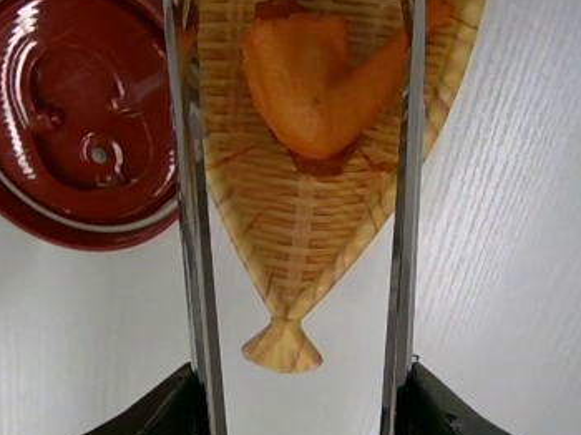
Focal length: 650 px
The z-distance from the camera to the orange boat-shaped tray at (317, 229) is 10 in.
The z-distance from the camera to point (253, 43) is 9 in.
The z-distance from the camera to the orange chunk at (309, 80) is 9 in.
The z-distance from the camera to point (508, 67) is 10 in.
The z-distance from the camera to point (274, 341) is 10 in.
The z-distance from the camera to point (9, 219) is 11 in.
